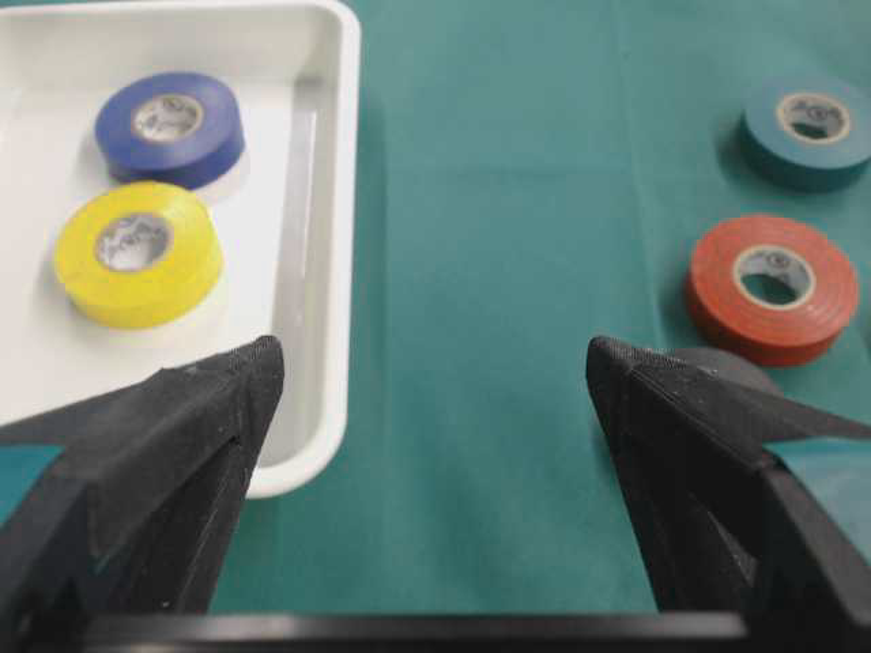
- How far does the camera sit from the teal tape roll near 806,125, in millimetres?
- 467 mm
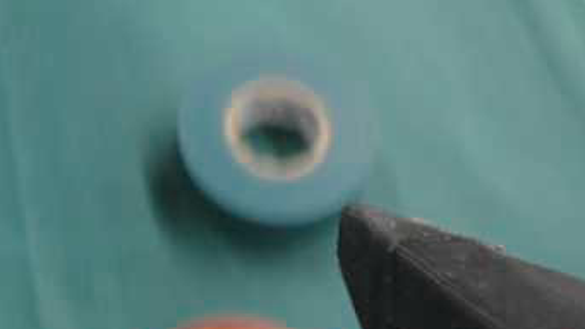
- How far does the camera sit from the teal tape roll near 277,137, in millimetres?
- 405 mm
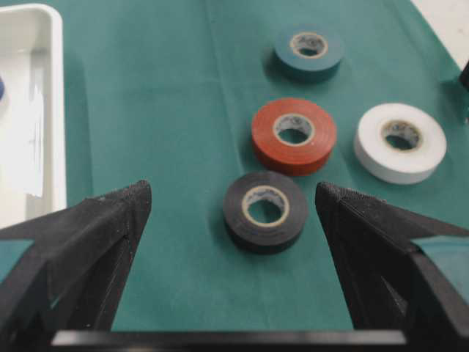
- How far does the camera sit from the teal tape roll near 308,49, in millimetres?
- 492 mm
